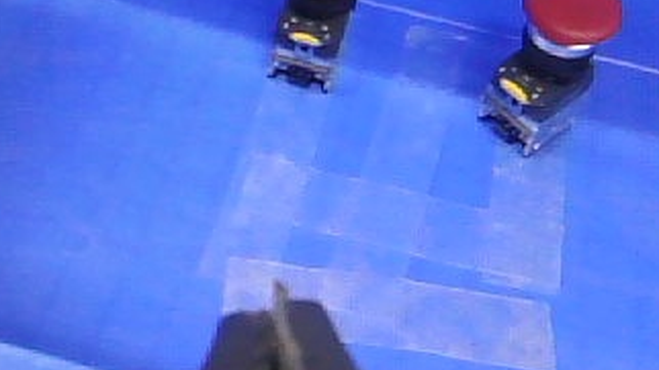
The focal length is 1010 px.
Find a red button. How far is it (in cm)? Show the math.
Pixel: (574, 7)
Endpoints: (524, 7), (621, 7)
Span in the image = 621 − 524 = 97 px
Real span ≈ 3.7 cm
Distance from the camera = focal length × real span ÷ span in the image = 1010 × 3.7 ÷ 97 = 38.5 cm
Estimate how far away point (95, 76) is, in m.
0.451
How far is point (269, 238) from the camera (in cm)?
40.6
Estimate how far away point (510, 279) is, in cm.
40.4
